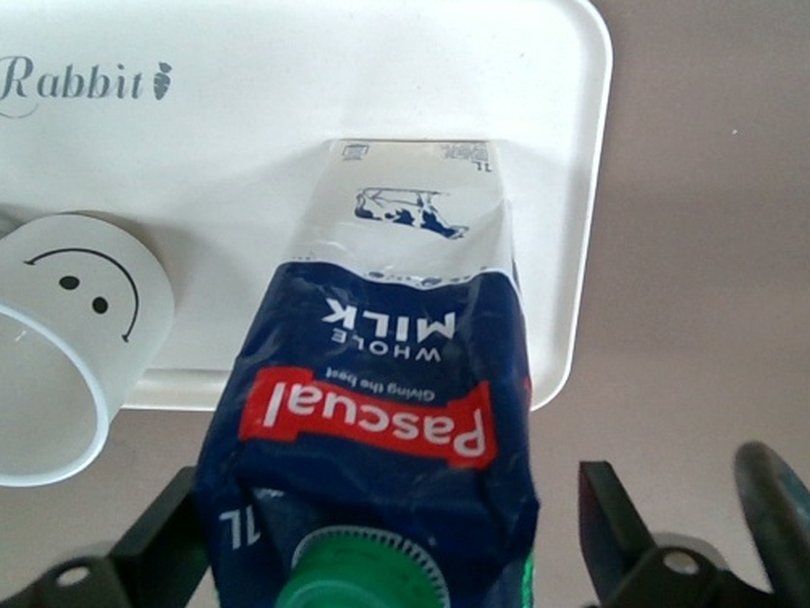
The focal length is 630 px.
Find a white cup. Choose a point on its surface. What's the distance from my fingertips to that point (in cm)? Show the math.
Where the fingertips would meet: pixel (397, 474), depth: about 16.4 cm
White cup: pixel (44, 382), depth: about 28.5 cm
Ahead = object depth - fingertip depth = 28.5 - 16.4 = 12.1 cm
Right of the fingertips: about -17.0 cm
Down from the fingertips: about 0.3 cm
Straight-line distance = sqrt(ahead^2 + right^2 + down^2) = sqrt(12.1^2 + (-17.0)^2 + 0.3^2) = 20.9 cm
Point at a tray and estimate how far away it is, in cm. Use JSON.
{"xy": [170, 105], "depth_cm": 27.6}
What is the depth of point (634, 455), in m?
0.37
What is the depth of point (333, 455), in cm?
12.2
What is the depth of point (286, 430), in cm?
12.6
